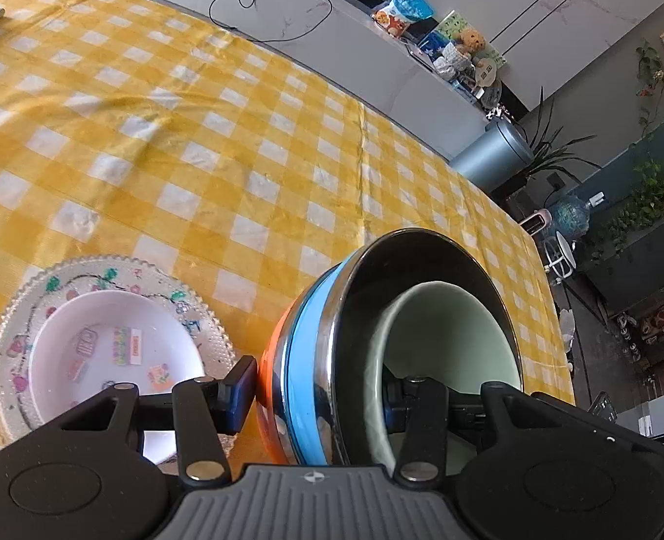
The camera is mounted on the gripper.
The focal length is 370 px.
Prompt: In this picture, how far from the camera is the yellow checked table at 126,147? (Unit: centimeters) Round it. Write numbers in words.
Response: Twenty-four centimetres

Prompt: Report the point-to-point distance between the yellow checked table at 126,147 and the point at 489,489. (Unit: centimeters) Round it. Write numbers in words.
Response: Thirty centimetres

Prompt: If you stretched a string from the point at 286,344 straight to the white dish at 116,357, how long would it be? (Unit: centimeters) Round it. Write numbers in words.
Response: Eleven centimetres

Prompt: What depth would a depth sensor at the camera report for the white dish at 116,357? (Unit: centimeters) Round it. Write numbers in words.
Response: Seventeen centimetres

